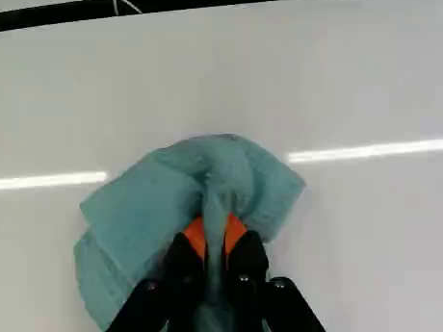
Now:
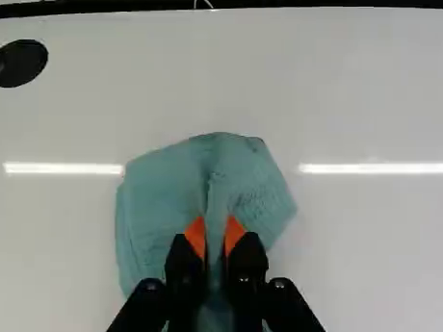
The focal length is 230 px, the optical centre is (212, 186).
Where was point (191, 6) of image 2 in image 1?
[113, 12]
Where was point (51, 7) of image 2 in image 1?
out of view
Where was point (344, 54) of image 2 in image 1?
[303, 62]
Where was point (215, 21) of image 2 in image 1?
[139, 31]
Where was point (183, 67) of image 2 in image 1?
[97, 97]
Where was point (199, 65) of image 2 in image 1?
[119, 93]
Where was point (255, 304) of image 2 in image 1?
on the gripper
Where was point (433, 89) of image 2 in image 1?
[416, 99]
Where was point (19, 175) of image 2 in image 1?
out of view
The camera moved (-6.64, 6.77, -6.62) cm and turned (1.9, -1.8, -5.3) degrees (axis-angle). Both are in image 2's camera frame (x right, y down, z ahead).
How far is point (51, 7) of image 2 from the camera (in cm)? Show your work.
Same point in image 1: out of view, so can't triangulate
Depth by eye: about 35.5 cm
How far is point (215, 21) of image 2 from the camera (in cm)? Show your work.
Same point in image 1: (139, 31)
Lens distortion: small
Without the rotation = (139, 31) rotated by (-1.9, 1.8, 5.3) degrees = (162, 38)
Disparity in x = 162 - 215 = -53 px
Pixels from centre = 162 - 212 = -50 px
Depth = (focal length * move right - pixels from centre * move ahead) / disparity = (230 * (-6.64) - (-50) * (-6.62)) / (-53) = (-1527.2 - 331) / (-53) = -1858.2 / (-53) = 35.1 cm
